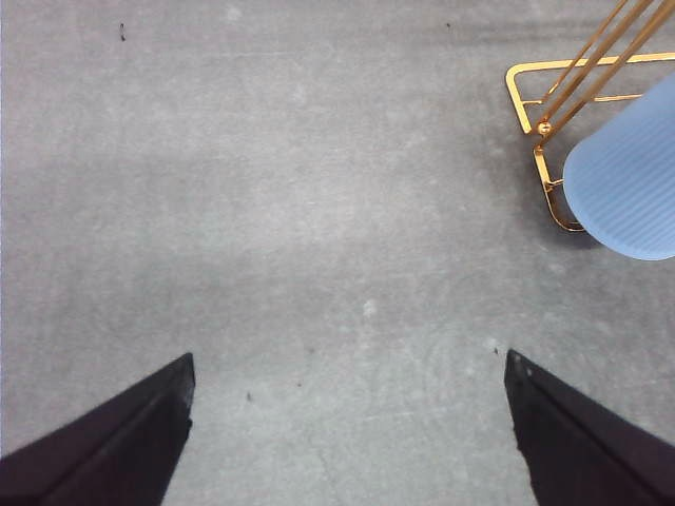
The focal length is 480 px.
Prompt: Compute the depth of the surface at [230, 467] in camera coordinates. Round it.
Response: Roughly 26 cm from the viewpoint.

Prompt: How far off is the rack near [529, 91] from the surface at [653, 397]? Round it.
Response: approx 22 cm

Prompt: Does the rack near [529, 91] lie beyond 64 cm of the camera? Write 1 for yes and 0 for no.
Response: 0

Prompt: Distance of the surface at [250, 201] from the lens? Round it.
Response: 31 cm from the camera.

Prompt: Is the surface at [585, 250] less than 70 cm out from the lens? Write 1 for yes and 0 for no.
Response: 1

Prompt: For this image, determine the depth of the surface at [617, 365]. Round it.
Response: Its depth is about 30 cm.

